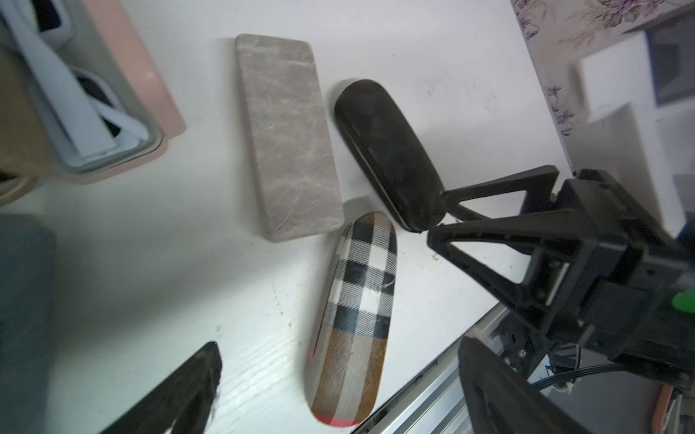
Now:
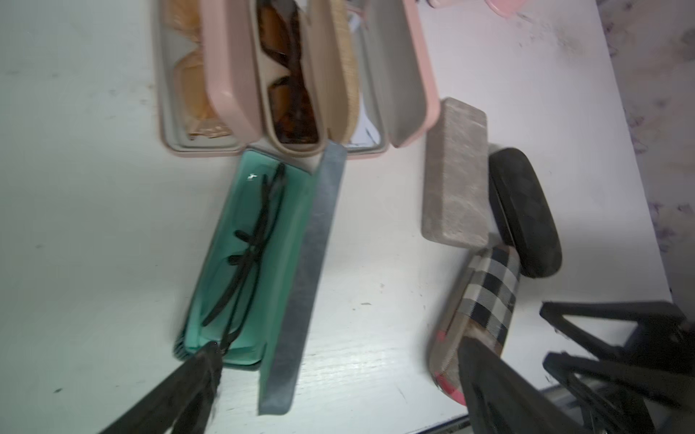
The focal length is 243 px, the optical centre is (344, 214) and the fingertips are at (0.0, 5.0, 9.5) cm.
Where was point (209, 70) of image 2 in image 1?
out of view
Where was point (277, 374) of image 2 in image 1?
out of view
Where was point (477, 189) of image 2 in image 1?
[314, 156]
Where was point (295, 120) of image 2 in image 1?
out of view
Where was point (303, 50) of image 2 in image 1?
out of view
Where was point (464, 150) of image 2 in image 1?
[283, 108]
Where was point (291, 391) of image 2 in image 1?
out of view
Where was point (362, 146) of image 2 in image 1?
[118, 152]
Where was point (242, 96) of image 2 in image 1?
out of view
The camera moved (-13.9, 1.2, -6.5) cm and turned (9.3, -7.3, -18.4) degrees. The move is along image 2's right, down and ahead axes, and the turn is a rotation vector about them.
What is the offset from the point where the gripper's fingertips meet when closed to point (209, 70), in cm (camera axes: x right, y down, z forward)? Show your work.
Same point in image 1: out of view, so can't triangulate
Estimated depth ≈ 15.0 cm
Right of the camera ≈ -8.3 cm
Down from the camera ≈ -8.3 cm
From the fingertips = (right, down, depth) - fingertips = (-8.3, -8.3, 15.0) - (0.0, 5.0, 9.5) = (-8.3, -13.3, 5.5) cm
Between the fingers? no
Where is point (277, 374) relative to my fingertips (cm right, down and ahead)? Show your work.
Same point in image 1: out of view, so can't triangulate
Estimated depth ≈ 12.8 cm
Right of the camera ≈ -3.5 cm
Down from the camera ≈ 7.9 cm
From the fingertips = (right, down, depth) - fingertips = (-3.5, 7.9, 12.8) - (0.0, 5.0, 9.5) = (-3.5, 2.9, 3.3) cm
Between the fingers? no
